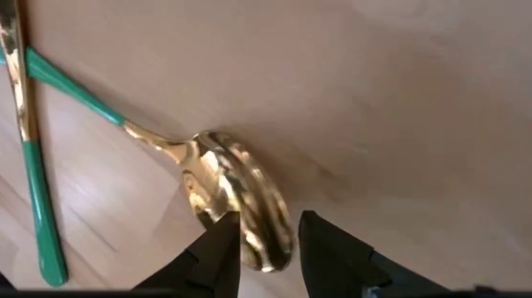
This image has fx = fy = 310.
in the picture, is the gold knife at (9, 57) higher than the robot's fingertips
yes

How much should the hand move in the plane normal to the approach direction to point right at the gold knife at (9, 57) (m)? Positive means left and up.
(+0.136, +0.055)

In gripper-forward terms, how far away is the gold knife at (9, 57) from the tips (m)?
0.081

